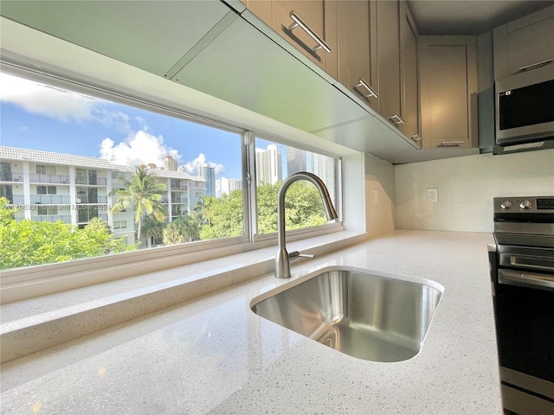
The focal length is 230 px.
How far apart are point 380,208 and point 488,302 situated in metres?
1.43

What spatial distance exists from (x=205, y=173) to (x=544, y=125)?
1857 mm

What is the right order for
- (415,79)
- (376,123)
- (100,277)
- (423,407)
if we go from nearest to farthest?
(423,407)
(100,277)
(376,123)
(415,79)

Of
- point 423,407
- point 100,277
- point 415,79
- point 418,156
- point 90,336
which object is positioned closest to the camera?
point 423,407

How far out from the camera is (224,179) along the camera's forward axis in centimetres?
113

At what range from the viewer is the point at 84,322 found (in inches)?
20.6

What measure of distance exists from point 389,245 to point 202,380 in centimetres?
136

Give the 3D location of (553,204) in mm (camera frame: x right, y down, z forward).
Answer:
(1581, -17, 1327)

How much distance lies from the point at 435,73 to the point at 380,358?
1.80 metres

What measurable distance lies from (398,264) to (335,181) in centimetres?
105

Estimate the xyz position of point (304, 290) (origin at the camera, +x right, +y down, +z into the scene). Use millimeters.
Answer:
(107, 328, 912)

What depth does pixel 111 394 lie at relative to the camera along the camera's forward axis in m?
0.35

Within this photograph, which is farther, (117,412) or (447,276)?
(447,276)

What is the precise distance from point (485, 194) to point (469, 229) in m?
0.30

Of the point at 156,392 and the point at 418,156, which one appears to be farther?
the point at 418,156

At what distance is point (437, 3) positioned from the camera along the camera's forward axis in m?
1.35

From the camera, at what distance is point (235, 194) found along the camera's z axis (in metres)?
1.18

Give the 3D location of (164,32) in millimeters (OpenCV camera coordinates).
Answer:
(-249, -390, 516)

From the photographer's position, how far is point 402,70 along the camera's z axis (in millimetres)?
1286

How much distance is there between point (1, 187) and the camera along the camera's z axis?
608 mm

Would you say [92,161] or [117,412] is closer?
[117,412]

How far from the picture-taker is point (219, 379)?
1.23 ft

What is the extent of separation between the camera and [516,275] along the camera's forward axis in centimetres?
118
